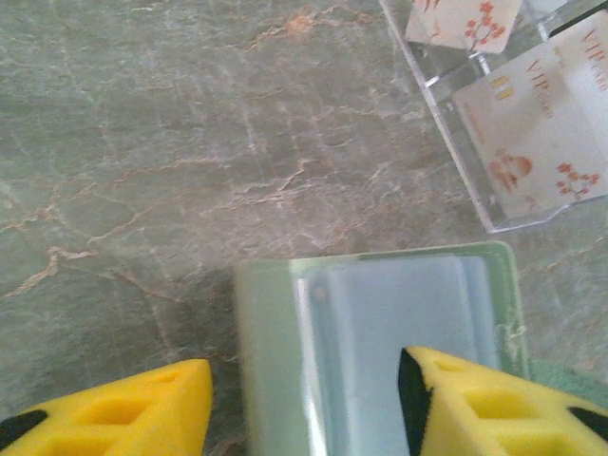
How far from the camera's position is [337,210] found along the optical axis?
0.182 meters

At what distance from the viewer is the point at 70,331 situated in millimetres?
127

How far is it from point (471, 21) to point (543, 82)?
0.164 ft

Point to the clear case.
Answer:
[447,114]

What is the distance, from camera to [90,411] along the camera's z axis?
68mm

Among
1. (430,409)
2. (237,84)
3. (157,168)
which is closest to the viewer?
(430,409)

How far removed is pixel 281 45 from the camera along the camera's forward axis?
0.595ft

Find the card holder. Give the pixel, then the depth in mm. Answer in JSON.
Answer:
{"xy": [380, 360], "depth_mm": 162}

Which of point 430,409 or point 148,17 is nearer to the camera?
point 430,409

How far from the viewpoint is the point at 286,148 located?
17.4 centimetres

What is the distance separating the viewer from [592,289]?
10.65 inches

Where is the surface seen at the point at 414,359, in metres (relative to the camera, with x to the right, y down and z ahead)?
(0.025, 0.029, 0.082)

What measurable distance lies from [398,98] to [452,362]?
6.59 inches

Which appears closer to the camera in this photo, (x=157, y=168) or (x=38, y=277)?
(x=38, y=277)

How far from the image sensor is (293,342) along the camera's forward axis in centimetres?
15.5

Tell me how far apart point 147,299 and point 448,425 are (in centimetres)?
11.2

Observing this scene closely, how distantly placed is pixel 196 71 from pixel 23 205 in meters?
0.085

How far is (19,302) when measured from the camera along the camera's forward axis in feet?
0.398

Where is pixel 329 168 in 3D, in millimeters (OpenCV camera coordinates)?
(15, -30, 183)
